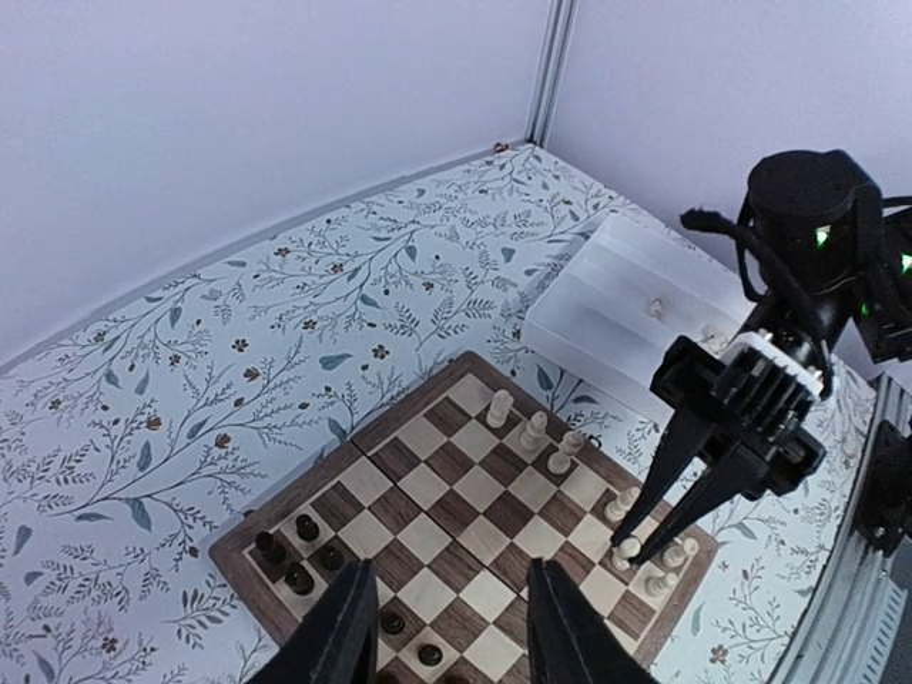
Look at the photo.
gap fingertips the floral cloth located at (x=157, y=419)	39.9 cm.
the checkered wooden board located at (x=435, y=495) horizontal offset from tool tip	1.4 cm left.
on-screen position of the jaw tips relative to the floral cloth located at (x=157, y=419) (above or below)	Below.
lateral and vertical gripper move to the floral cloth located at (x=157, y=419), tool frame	27.1 cm left, 14.9 cm down.
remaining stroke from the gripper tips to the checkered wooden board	20.3 cm.
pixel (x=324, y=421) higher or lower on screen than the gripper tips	Higher.
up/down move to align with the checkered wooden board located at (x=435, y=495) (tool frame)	17.2 cm down.
